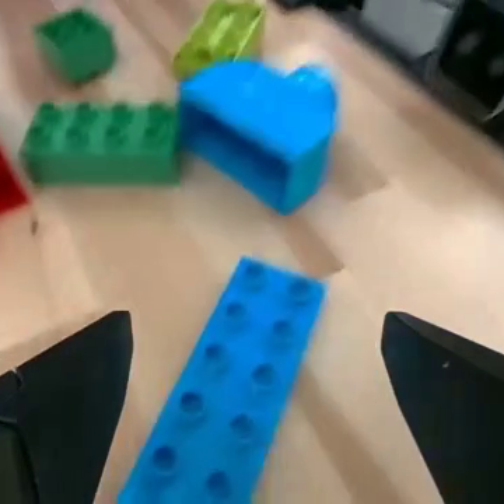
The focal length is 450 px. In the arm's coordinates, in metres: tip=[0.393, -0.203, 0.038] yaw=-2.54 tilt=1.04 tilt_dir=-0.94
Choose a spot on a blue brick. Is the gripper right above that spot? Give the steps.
Blue brick: pixel (200, 461)
Going straight down, the gripper lands at: (262, 389)
Error right in the picture ~ -0.017 m
Error up in the picture ~ -0.020 m
Picture right, in the arm's axes = (cos(yaw), sin(yaw)) = (cos(-2.54), sin(-2.54)) = (-0.824, -0.566)
Picture up, in the arm's axes = (-sin(yaw), cos(yaw)) = (0.566, -0.824)
Move = error right * picture right + error up * picture up = -0.017 * (-0.824, -0.566) + (-0.020) * (0.566, -0.824) = (0.003, 0.026) m
New position = tip + move = (0.393, -0.203) + (0.003, 0.026) = (0.396, -0.177) m
Length of the move = sqrt(0.003**2 + 0.026**2) = 0.026 m
Lined up (within 0.02 m)? 0.026 >= 0.02, so no
